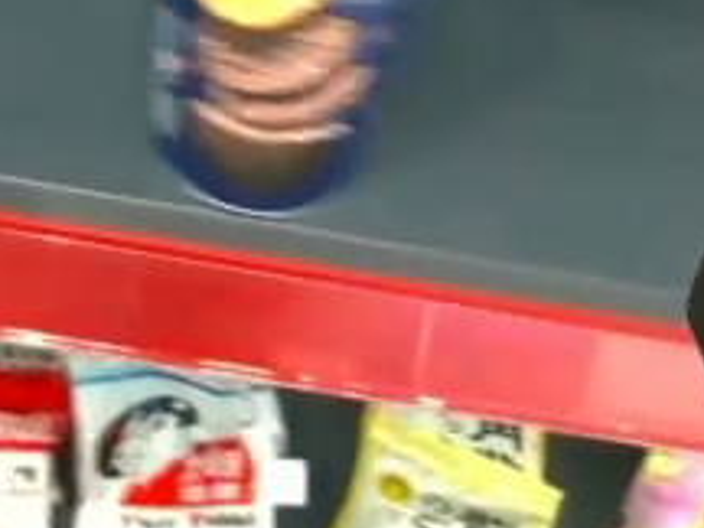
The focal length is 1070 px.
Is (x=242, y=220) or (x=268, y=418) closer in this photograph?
(x=242, y=220)

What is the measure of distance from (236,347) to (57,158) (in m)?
0.076

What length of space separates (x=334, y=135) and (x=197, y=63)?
0.135ft

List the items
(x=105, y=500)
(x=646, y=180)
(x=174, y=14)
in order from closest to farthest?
1. (x=174, y=14)
2. (x=646, y=180)
3. (x=105, y=500)

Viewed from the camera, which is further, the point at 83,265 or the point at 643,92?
the point at 643,92

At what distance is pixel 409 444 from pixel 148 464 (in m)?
0.184

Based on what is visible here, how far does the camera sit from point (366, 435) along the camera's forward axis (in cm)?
73.9

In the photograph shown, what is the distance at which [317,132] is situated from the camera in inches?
11.29

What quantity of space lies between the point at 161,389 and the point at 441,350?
39.8 cm

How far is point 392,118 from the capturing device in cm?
34.4

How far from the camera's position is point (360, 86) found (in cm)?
28.0

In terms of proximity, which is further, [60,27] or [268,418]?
[268,418]

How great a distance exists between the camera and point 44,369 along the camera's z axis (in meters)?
0.683

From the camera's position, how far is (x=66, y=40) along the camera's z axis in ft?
1.111

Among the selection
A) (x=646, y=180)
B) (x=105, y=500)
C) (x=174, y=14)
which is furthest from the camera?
(x=105, y=500)

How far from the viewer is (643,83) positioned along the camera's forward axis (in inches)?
15.30

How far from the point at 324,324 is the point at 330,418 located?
446 millimetres

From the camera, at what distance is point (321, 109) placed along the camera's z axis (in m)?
0.280

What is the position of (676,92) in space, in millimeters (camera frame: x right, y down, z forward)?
(109, -58, 389)

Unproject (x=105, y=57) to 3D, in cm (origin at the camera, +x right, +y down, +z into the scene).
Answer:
(-7.8, -6.6, 33.7)

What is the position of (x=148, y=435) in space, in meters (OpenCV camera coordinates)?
(-0.129, 0.110, 0.667)

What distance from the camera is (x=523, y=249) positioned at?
320 mm

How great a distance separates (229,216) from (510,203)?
0.086 meters
